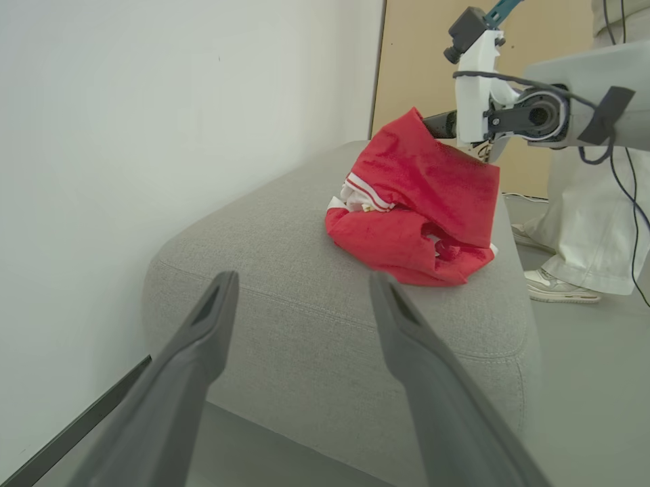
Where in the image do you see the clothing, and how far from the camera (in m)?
[419, 196], 0.383 m

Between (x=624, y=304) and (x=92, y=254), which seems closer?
(x=92, y=254)

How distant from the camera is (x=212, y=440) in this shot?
22.11 inches

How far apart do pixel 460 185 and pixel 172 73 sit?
500 millimetres

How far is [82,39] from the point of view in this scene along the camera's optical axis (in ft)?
1.300

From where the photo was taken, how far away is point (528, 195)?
61.59 inches

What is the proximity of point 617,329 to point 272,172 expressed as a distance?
1035 millimetres

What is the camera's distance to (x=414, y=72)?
57.74 inches

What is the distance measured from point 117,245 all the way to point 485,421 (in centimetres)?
60.8

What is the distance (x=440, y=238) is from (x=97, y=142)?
19.38 inches

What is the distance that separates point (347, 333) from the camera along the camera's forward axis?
38.1 centimetres

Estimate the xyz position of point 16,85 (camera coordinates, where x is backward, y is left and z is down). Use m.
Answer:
(-0.346, 0.356, -0.183)

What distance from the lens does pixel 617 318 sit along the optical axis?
36.82 inches

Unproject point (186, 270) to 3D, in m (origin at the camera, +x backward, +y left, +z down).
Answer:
(-0.459, 0.194, 0.039)

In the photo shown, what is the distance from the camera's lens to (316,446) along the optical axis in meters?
0.441

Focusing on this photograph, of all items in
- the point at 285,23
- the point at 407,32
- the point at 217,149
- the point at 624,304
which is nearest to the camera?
the point at 217,149

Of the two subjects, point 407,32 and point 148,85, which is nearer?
point 148,85

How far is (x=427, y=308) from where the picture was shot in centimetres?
37.1
